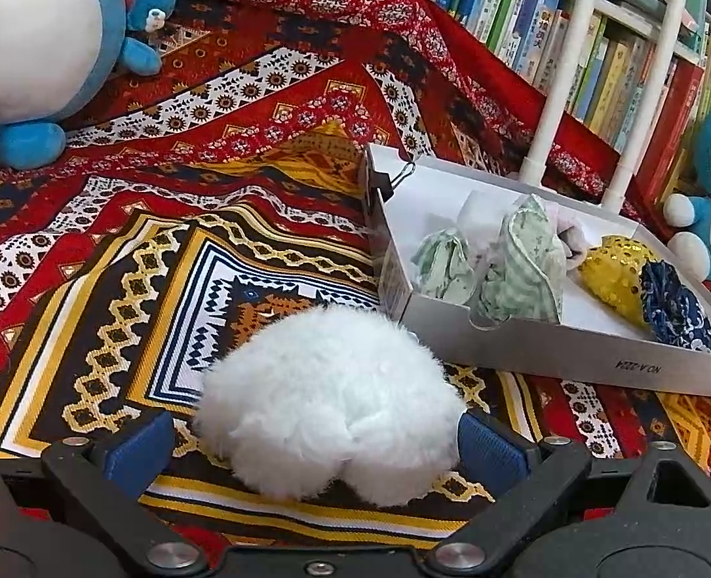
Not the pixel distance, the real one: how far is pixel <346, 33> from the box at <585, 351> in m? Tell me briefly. Roughly 0.304m in a straight line.
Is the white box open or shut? Open
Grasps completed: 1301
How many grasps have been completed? 1301 grasps
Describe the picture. A gripper's two jaws are on either side of a fluffy white object on a colourful patterned cloth, with a box of small fabric items, plush toys and books behind it.
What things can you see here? A fluffy white object, a box holding bundles of cloth, patterned fabric, blue and white plush toys, a row of books, white poles and a black gripper.
